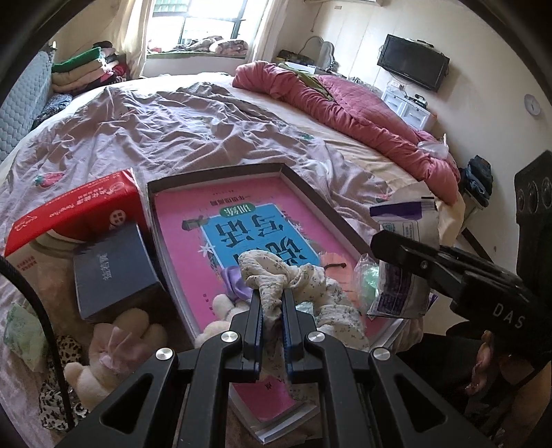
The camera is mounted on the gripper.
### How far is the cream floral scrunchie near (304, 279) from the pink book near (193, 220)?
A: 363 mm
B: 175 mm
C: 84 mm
B

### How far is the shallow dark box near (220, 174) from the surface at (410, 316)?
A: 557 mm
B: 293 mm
B

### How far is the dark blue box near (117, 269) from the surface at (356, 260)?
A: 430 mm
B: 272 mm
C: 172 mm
B

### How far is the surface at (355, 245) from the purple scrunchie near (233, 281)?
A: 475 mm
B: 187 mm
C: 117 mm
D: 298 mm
B

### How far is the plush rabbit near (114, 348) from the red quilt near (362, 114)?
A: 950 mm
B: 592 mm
A

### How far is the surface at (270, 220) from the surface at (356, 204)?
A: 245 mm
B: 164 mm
B

